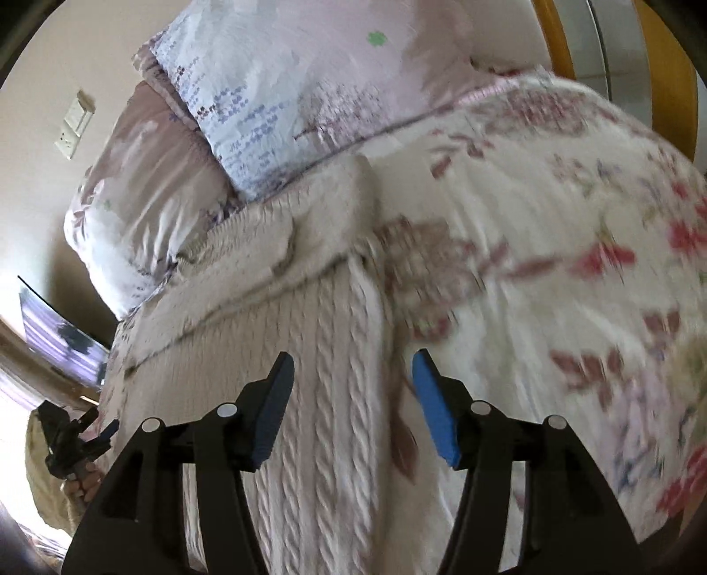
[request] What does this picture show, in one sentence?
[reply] A two-fingered gripper is held over a bed with pillows and a partly folded knitted item lying on it, while a hand with another gripper is visible at the left.
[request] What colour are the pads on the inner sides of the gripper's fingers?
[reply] The pads are blue.
[request] quick q: the surface at 400,231 farther from cam than the bedspread at 553,229? (yes/no)
[reply] Yes
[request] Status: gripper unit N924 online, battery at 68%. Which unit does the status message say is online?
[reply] The unit that is online is N924.
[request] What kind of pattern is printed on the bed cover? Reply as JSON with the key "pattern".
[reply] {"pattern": "floral"}
